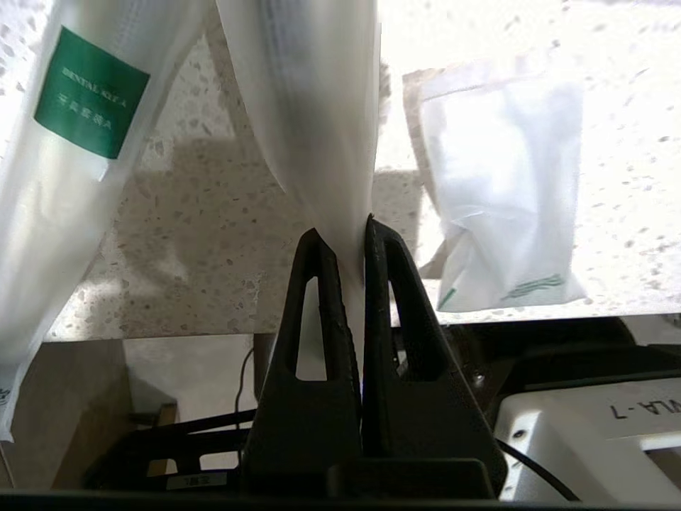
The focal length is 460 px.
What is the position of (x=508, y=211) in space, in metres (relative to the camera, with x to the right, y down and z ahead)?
(0.056, -0.015, 0.159)

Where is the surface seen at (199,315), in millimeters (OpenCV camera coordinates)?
(-57, 24, 181)

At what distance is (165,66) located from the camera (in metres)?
0.141

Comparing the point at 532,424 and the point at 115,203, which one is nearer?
the point at 115,203

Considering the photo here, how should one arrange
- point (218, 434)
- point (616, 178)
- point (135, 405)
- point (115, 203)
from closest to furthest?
point (115, 203) → point (616, 178) → point (218, 434) → point (135, 405)

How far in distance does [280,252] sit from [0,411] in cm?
12.2

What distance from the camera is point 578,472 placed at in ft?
1.022

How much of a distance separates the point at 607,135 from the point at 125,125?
0.170 m

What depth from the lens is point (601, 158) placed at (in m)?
0.183

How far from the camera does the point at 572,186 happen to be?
0.170 metres

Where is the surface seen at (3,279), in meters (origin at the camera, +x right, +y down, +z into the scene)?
(-0.120, 0.009, 0.156)

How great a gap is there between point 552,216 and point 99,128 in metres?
0.148

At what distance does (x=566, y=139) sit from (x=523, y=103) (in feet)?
0.071

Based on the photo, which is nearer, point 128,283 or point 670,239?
point 128,283

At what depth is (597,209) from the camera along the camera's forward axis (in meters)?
0.193

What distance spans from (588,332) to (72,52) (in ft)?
1.508

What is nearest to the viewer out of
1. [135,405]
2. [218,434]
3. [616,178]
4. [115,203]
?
[115,203]

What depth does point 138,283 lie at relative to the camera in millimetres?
170

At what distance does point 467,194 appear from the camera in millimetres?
160

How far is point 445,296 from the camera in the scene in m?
0.169

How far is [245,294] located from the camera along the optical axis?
0.181 m

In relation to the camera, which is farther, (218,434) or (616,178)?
(218,434)

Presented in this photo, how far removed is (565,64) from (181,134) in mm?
132
